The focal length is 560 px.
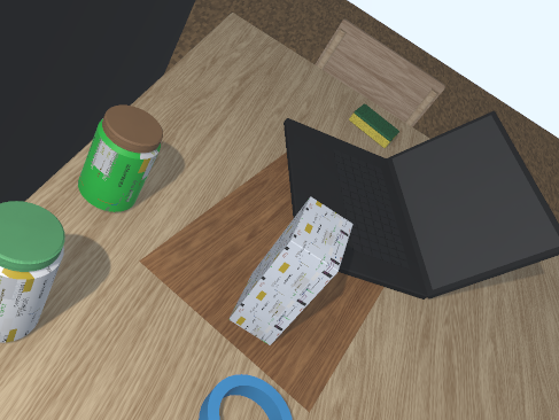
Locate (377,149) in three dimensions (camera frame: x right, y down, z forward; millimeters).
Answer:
(206, -128, 1214)

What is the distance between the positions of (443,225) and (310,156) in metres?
0.264

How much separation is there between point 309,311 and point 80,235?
1.057ft

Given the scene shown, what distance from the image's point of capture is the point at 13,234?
1.547ft

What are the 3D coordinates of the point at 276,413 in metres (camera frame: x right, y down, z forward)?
(-0.004, 0.227, 0.621)

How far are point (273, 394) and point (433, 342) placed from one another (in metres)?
0.341

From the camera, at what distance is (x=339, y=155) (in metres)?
1.091

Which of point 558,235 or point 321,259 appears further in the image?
point 558,235

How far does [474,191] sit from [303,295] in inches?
19.81

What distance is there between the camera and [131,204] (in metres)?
0.733

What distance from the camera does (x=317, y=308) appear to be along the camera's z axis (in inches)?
31.24

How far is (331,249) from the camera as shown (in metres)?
0.629

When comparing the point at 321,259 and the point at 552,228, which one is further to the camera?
the point at 552,228

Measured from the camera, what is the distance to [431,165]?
110.4 cm

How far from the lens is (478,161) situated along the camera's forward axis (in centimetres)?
105.3

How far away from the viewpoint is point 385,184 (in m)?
1.102
